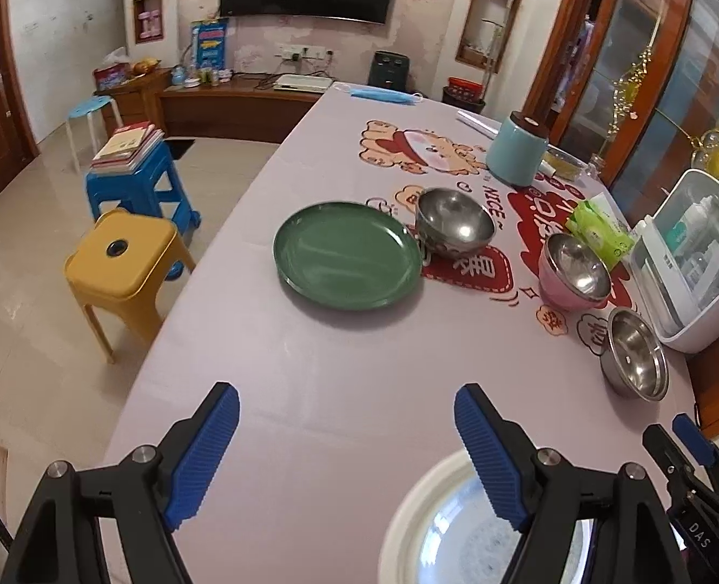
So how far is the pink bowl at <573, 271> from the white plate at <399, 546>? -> 42.3 cm
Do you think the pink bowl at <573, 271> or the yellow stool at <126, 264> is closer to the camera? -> the pink bowl
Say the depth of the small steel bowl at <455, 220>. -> 43.8 cm
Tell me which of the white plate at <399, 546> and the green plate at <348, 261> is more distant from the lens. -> the green plate
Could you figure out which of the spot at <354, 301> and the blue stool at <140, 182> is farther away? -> the blue stool at <140, 182>
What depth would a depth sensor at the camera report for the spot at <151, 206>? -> 98.6 cm
